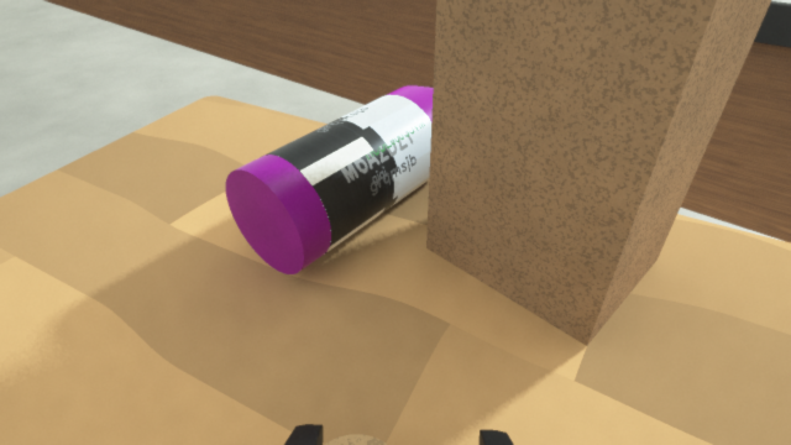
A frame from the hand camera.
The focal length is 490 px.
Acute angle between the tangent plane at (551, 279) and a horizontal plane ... 90 degrees
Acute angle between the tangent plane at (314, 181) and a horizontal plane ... 39 degrees
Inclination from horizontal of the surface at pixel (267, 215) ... 90 degrees
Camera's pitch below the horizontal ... 38 degrees
